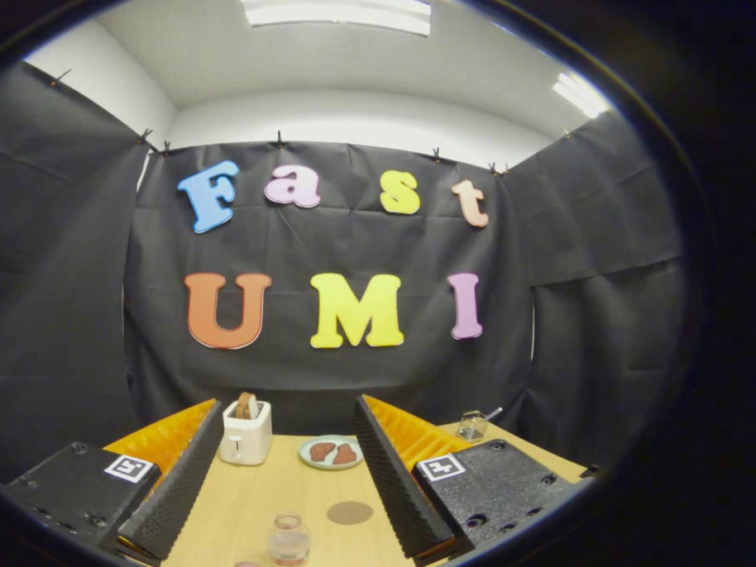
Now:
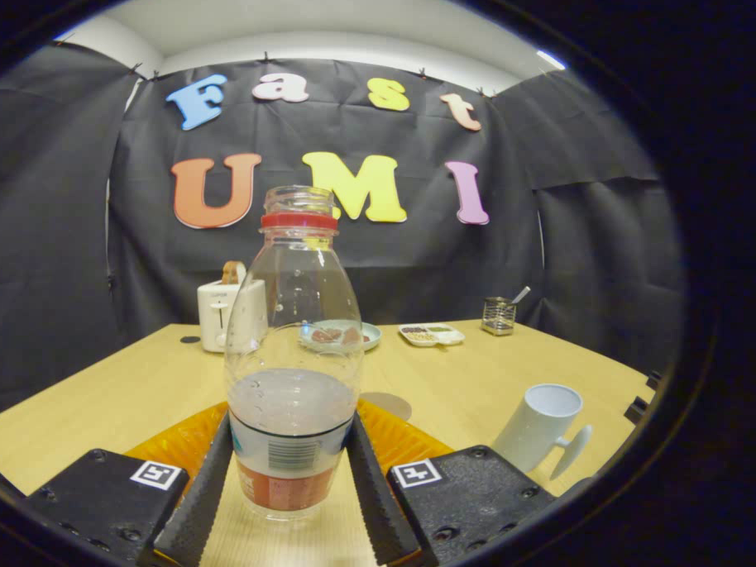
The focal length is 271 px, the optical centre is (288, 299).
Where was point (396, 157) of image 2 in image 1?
[400, 274]
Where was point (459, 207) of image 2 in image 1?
[455, 324]
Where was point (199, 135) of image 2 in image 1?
[211, 242]
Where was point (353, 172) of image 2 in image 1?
[358, 296]
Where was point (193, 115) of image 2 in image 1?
[204, 214]
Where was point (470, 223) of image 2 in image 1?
[463, 338]
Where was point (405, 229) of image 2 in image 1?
[401, 351]
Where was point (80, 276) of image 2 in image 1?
[101, 378]
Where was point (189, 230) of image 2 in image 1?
[202, 347]
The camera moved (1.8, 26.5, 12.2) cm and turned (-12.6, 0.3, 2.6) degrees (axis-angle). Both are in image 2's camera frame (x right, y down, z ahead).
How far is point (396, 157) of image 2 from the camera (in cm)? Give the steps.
Same point in image 1: (400, 274)
Lens distortion: too large to triangulate
Estimated depth ~ 82.4 cm
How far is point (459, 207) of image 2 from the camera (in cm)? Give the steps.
Same point in image 1: (455, 324)
Lens distortion: too large to triangulate
Estimated depth ~ 81.6 cm
